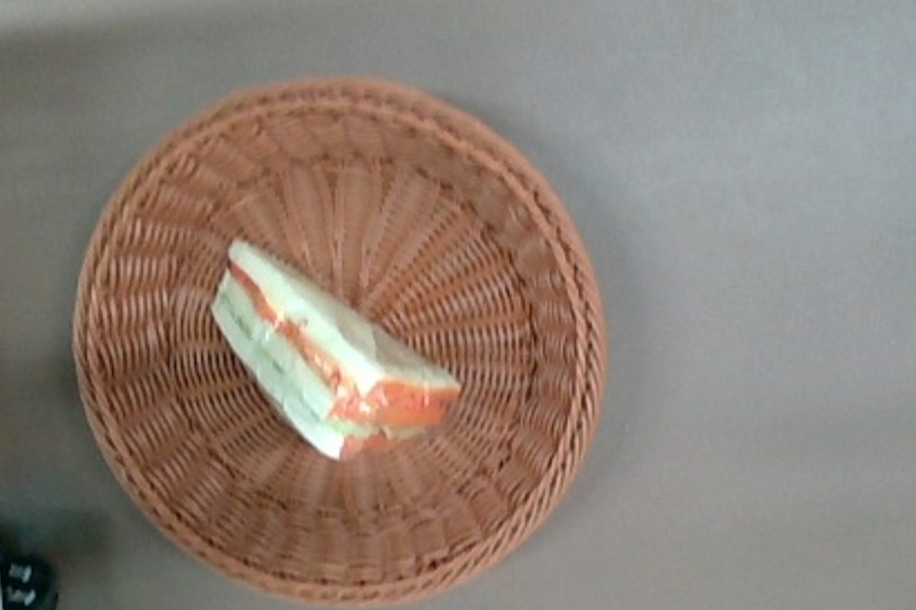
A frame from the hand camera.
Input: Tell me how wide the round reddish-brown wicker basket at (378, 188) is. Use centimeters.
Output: 29 centimeters
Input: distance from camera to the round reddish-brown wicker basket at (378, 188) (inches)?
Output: 20 inches
